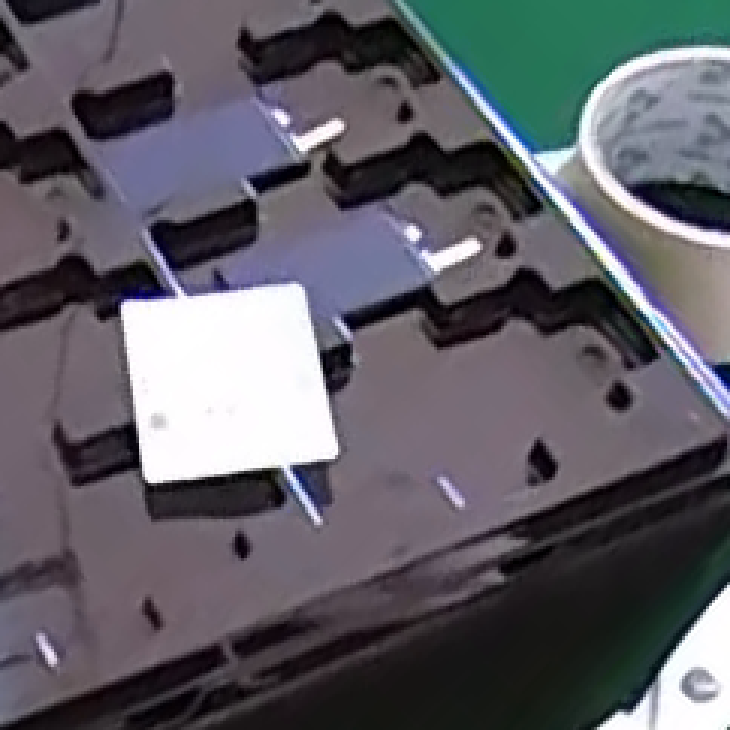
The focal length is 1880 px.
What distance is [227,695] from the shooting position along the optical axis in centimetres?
46.3

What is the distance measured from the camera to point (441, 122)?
0.58 m

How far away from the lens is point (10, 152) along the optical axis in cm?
57.0

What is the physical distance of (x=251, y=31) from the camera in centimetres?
60.3

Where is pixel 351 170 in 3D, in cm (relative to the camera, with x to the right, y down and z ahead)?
(-0.4, -5.8, 56.8)

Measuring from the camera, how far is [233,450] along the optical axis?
19.30 inches

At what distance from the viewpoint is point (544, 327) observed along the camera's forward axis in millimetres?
540

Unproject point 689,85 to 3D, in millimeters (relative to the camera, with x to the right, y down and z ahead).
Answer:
(105, -91, 639)

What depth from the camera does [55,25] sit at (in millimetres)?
614

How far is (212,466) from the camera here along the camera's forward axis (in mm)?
489

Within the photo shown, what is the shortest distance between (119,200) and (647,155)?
201 millimetres

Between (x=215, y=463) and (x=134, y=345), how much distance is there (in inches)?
1.67

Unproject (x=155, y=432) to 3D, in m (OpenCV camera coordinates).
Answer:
(-0.055, 0.018, 0.492)

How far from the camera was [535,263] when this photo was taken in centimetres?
53.6
